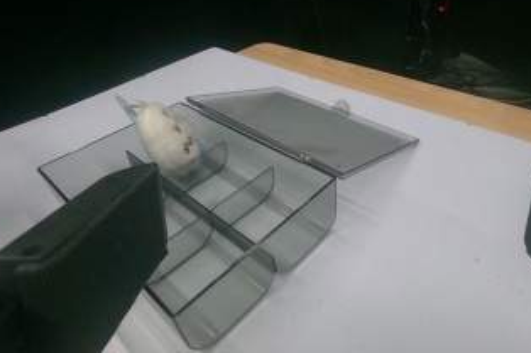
From the image, the width of the small white plush toy at (x=163, y=129) is estimated at 3 centimeters.
The true length of the small white plush toy at (x=163, y=129), not its pixel size, is 6 centimeters.
